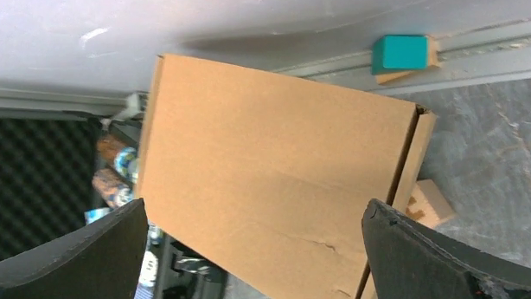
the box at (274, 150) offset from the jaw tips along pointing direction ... 0.073 m
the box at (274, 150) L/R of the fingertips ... right
